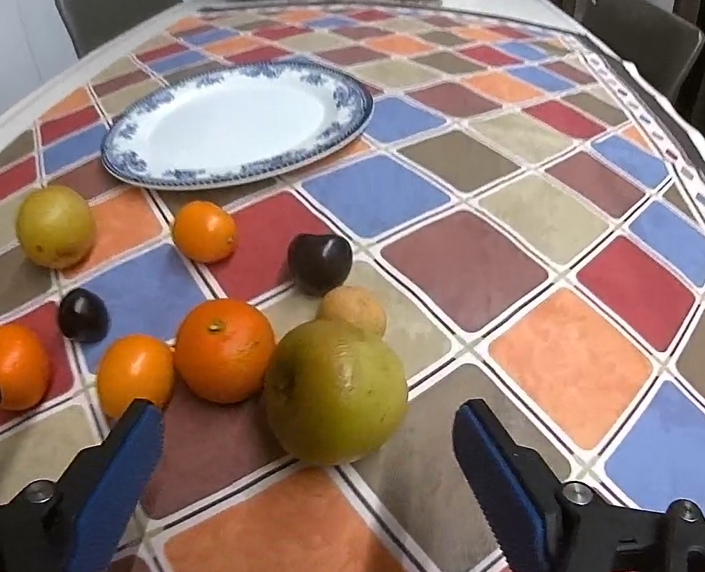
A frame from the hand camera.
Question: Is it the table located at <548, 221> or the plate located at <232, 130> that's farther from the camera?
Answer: plate

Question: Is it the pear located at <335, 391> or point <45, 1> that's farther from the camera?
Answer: point <45, 1>

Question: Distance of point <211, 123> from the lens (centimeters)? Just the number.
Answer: 31.7

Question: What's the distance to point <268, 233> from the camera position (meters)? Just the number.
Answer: 0.232

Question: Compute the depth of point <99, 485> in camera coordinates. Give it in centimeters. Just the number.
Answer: 6.9

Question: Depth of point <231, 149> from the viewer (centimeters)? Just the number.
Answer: 28.9

